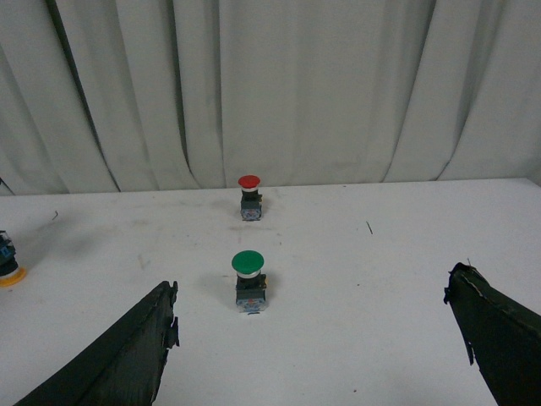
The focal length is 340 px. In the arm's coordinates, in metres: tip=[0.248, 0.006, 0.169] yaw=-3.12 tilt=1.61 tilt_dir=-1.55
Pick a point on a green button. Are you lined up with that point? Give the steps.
Green button: at (247, 262)
Spot straight below the gripper: below the image
Gap right in the image ≈ -0.042 m
Gap up in the image ≈ 0.241 m
Image right, in the arm's axes = (cos(yaw), sin(yaw)) = (cos(-3.12), sin(-3.12)) = (-1.000, -0.022)
Image up, in the arm's axes = (-sin(yaw), cos(yaw)) = (0.022, -1.000)
Move = gap right · image right + gap up · image up = -0.042 · (-1.000, -0.022) + 0.241 · (0.022, -1.000) = (0.047, -0.240) m
Goal = tip + move = (0.248, 0.006) + (0.047, -0.240) = (0.295, -0.234) m
Length of the move = √(0.047² + (-0.240)²) = 0.245 m
Lined up (within 0.02 m)? 0.245 ≥ 0.02, so no
